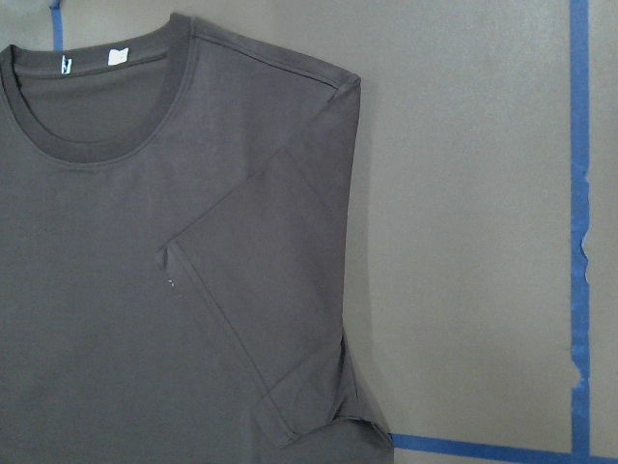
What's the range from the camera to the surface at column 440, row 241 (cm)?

29.7 centimetres

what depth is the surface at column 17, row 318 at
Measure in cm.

40.0 centimetres

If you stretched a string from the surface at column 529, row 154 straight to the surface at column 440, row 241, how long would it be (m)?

0.077 metres

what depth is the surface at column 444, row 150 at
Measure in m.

0.297 metres

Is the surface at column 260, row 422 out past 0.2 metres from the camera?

yes

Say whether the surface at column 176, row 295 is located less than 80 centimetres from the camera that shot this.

yes

